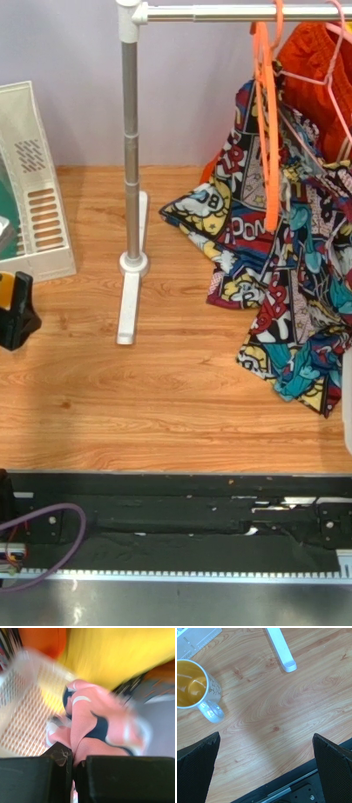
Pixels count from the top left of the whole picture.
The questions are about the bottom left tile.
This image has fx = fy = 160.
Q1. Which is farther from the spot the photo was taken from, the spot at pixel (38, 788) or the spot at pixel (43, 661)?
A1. the spot at pixel (43, 661)

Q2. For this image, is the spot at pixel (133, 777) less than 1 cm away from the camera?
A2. no

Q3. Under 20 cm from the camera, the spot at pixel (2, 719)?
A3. no

